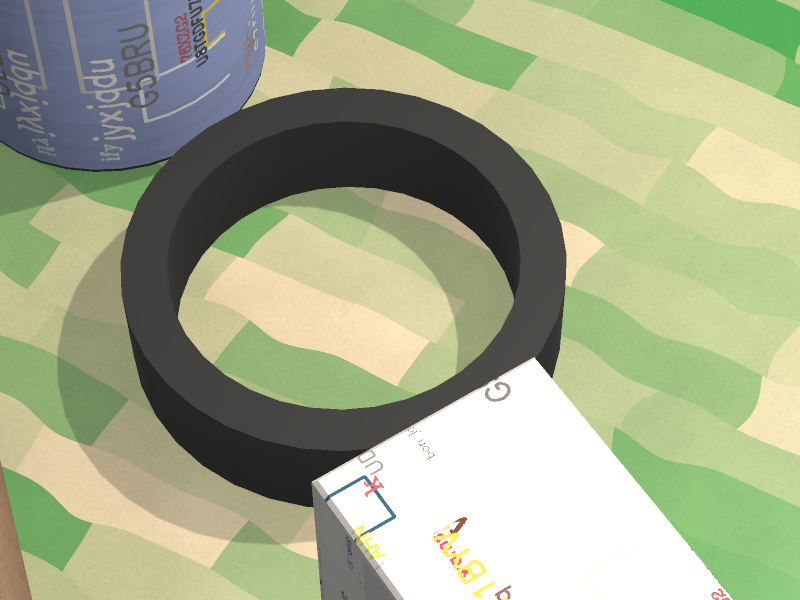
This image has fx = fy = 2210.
Is point <566, 591> nearer to the camera than point <712, 134>, or the other way round?

Looks like point <566, 591>.

Give me the direct distance from point <566, 591> to point <385, 476>.

3.5 centimetres

Depth-wise, which is further back, point <385, 476> or point <594, 17>?

The more distant is point <594, 17>.

Which of the two, point <6, 386> or point <608, 561>, is further from the camera?

That would be point <6, 386>.

What depth would a depth sensor at the camera report for point <509, 483>?

35.8 centimetres, roughly.

